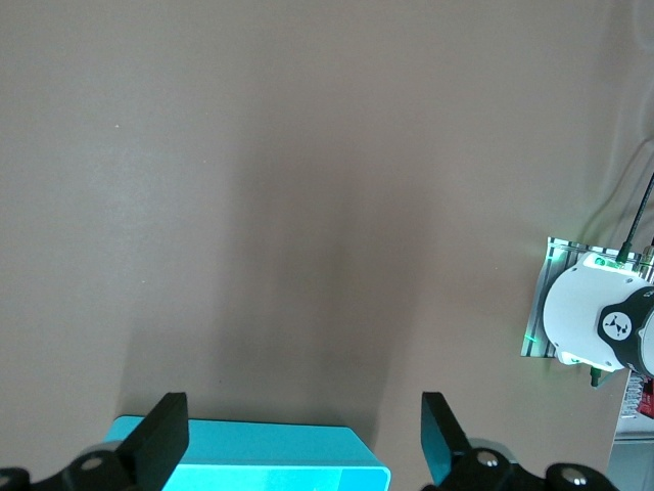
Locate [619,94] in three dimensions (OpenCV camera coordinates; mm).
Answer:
(458, -245, 620)

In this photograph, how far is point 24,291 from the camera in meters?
0.406

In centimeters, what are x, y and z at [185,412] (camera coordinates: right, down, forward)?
(-5.5, 6.2, 15.0)

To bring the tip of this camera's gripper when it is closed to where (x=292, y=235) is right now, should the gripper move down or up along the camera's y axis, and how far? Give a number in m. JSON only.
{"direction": "up", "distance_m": 0.080}

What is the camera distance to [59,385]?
0.428m

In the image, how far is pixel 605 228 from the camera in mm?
650

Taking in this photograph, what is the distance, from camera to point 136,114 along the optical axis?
41.6cm

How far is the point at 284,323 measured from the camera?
499mm

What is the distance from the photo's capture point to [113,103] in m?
0.409

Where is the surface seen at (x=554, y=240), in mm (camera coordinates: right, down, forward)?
(353, -14, 620)

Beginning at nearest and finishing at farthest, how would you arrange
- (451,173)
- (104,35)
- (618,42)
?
(104,35)
(451,173)
(618,42)

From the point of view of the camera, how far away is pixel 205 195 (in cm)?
44.9

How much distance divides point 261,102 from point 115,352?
32.7 centimetres

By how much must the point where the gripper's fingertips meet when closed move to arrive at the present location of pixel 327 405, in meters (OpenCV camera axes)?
(0.007, 0.148, 0.370)

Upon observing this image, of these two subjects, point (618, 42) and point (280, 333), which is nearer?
point (280, 333)

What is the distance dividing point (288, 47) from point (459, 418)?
574 mm

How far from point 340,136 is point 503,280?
330mm

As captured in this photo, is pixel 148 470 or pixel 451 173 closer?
pixel 148 470

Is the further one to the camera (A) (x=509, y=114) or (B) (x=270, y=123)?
(A) (x=509, y=114)

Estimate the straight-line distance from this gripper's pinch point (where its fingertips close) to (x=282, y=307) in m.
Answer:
0.335

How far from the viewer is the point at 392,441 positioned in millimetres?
575

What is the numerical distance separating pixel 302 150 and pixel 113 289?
266 millimetres

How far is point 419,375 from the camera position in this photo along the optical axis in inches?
22.59

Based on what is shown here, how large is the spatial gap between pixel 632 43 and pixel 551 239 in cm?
32.9

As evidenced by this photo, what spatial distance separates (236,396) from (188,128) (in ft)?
1.063

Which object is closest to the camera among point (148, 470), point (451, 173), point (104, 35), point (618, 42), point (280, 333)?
point (148, 470)

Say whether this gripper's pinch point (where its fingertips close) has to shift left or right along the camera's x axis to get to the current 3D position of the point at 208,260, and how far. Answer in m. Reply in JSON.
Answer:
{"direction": "left", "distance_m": 0.130}
